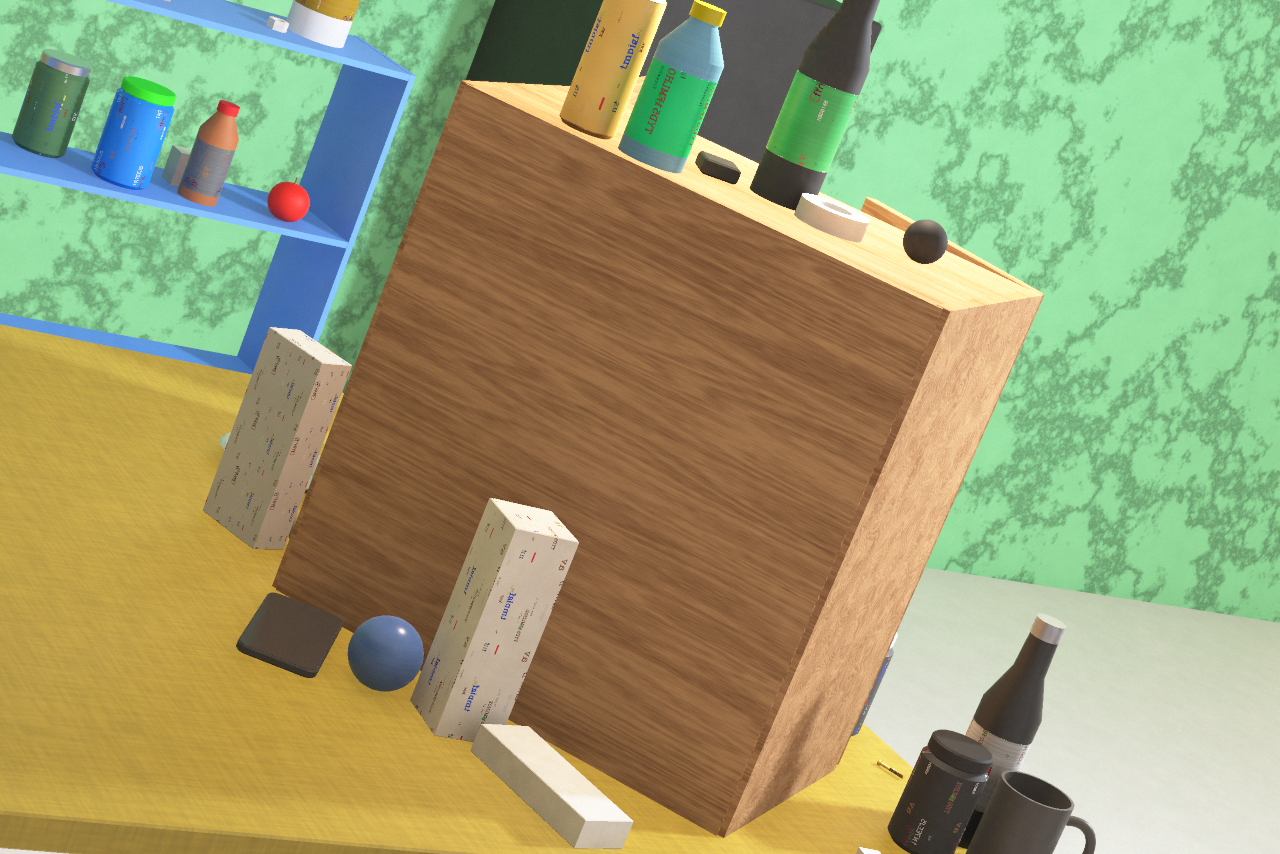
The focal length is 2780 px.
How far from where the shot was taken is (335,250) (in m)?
4.033

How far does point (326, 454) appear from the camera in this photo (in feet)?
8.355

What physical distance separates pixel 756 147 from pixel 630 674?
283.6 cm

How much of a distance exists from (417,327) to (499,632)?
0.301 meters

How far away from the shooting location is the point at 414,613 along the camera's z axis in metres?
2.525

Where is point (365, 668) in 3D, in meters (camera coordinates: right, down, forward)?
(-0.238, 0.210, 2.412)

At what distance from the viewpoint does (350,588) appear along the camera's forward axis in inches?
100.37

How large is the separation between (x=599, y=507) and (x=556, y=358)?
0.448 ft

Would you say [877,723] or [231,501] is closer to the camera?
[231,501]

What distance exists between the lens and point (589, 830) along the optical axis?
228.6 centimetres

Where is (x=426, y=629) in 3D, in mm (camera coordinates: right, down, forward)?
(-194, 184, 2522)

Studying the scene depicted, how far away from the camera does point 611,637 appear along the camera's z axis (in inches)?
96.43

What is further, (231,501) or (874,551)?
(231,501)

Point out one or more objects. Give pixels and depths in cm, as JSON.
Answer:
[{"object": "box", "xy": [276, 438], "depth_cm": 264.4}, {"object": "phone", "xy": [290, 635], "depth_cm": 246.5}]

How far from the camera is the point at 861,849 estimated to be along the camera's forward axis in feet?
8.040

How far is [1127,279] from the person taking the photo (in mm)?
6620

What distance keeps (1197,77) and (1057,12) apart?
1.654ft

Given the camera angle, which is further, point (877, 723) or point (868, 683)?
point (877, 723)
